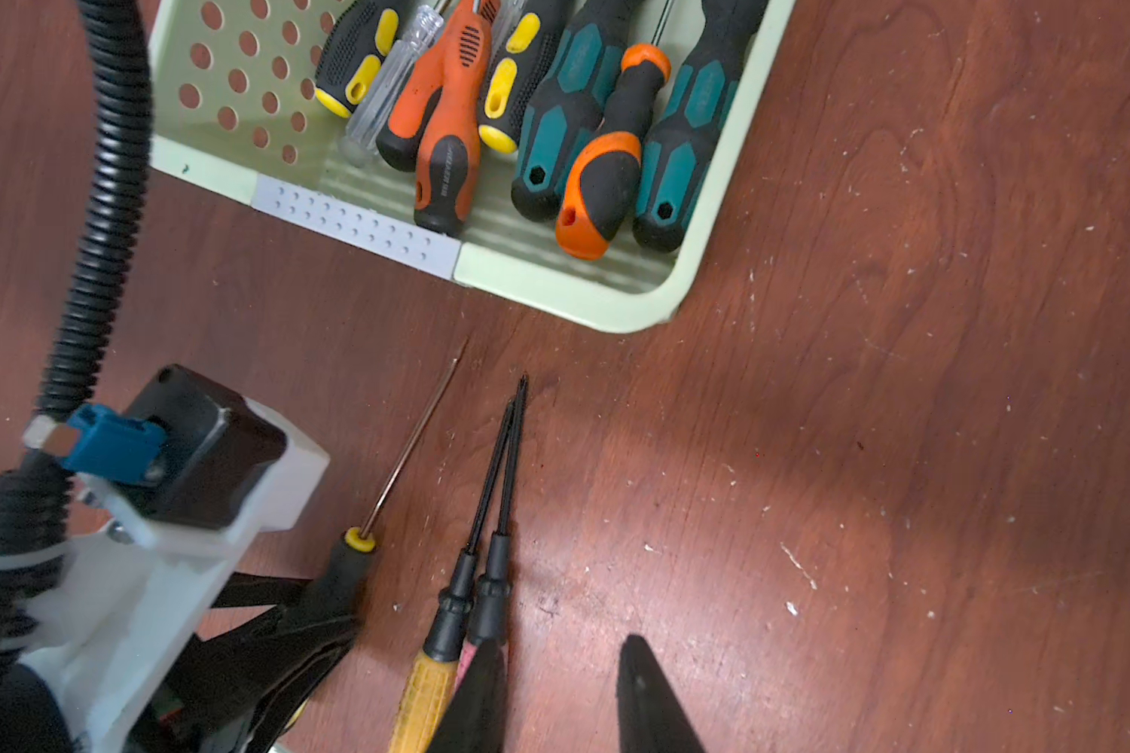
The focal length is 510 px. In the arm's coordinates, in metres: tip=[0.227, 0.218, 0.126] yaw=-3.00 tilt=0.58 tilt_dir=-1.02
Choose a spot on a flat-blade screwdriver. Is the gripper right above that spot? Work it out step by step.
Flat-blade screwdriver: pixel (683, 138)
Spot straight below the gripper: (647, 534)
Gap right in the image ≈ 0.017 m
Gap up in the image ≈ 0.140 m
Image right, in the arm's axes = (cos(yaw), sin(yaw)) = (cos(-3.00), sin(-3.00)) = (-0.990, -0.141)
Image up, in the arm's axes = (-sin(yaw), cos(yaw)) = (0.141, -0.990)
Move = gap right × image right + gap up × image up = 0.017 × (-0.990, -0.141) + 0.140 × (0.141, -0.990) = (0.003, -0.141) m
Target = tip + move = (0.227, 0.218) + (0.003, -0.141) = (0.230, 0.077) m
Distance to move = √(0.003² + (-0.141)²) = 0.141 m
Lined up (within 0.02 m)? 0.141 ≥ 0.02, so no
